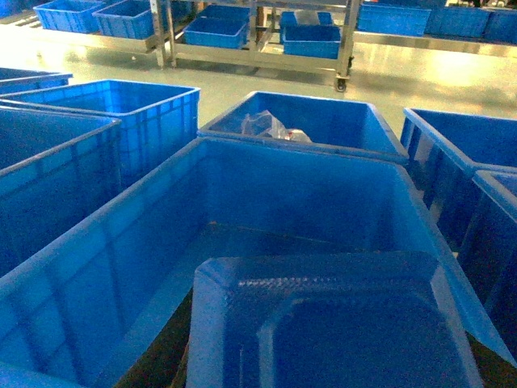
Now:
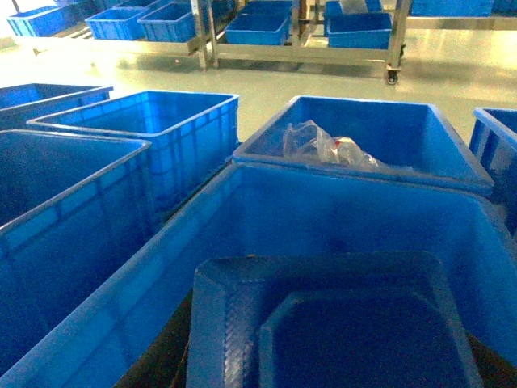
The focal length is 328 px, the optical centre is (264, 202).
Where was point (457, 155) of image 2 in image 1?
[385, 139]
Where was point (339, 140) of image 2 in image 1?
[292, 131]
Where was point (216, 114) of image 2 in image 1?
[179, 103]
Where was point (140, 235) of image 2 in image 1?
hidden
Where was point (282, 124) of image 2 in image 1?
[240, 113]
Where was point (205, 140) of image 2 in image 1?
[168, 126]
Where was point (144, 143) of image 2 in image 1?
[113, 120]
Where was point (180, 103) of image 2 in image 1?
[142, 94]
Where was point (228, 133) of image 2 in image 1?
[189, 123]
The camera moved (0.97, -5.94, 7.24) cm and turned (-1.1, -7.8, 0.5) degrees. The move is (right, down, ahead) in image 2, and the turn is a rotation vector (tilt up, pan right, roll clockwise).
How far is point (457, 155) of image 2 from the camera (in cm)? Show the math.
Same point in image 1: (385, 139)
Lens distortion: small
Without the rotation = (385, 139) rotated by (1.1, 7.8, -0.5) degrees = (439, 127)
Shift in y = 127 - 155 = -28 px
Pixels from centre = 127 - 202 = -75 px
Depth = (focal length * move down - pixels from centre * move ahead) / shift = (328 * (-5.94) - (-75) * 7.24) / (-28) = (-1948.32 - (-543)) / (-28) = -1405.32 / (-28) = 50.2 cm
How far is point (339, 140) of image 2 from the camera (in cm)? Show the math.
Same point in image 1: (292, 131)
Lens distortion: small
Without the rotation = (292, 131) rotated by (1.1, 7.8, -0.5) degrees = (337, 122)
Shift in y = 122 - 140 = -18 px
Pixels from centre = 122 - 202 = -80 px
Depth = (focal length * move down - pixels from centre * move ahead) / shift = (328 * (-5.94) - (-80) * 7.24) / (-18) = (-1948.32 - (-579.2)) / (-18) = -1369.12 / (-18) = 76.1 cm
